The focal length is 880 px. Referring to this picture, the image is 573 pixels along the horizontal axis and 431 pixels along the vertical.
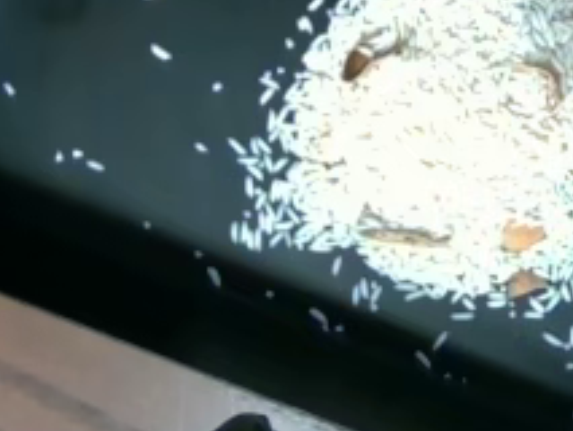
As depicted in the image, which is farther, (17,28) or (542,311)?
(17,28)

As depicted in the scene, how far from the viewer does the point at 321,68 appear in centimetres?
26.5

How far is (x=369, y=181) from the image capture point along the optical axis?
0.263 metres

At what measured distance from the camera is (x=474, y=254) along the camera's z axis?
260mm

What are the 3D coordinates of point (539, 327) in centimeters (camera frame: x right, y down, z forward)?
(7.6, 3.5, 26.0)

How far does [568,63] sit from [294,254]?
10.1 cm

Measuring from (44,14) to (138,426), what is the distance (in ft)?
0.427

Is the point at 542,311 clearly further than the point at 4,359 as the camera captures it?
No

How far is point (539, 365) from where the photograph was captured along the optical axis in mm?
262

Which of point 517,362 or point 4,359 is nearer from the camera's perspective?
point 517,362

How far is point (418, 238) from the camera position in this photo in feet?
0.861

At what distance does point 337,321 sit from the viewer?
0.276 meters

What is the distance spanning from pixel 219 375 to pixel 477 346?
78 mm

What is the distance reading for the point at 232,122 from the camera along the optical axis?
0.902ft

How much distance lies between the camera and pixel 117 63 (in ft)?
0.925

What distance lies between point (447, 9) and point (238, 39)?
0.209 feet

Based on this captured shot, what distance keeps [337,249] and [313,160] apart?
0.028 meters

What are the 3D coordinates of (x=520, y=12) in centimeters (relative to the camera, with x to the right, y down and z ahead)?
(6.8, -6.0, 24.7)

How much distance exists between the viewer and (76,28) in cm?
28.4

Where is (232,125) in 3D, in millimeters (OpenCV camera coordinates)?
(-15, -27, 275)

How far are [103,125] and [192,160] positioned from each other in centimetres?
2.9
